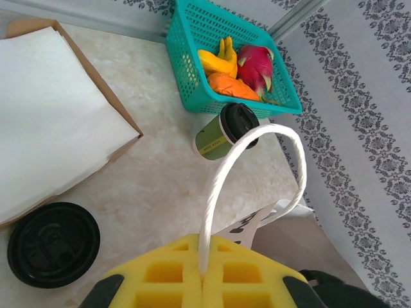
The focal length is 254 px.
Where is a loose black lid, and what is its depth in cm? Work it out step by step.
Position in the image: (53, 244)
Endpoints: (53, 202), (53, 288)
Size in pixels = 288 - 202 = 86 px
True size ≈ 8.9 cm
Distance = focal length · true size / size in pixels = 254 · 8.9 / 86 = 26.3 cm
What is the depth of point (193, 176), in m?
0.483
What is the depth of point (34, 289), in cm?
27.6
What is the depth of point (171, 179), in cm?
45.0
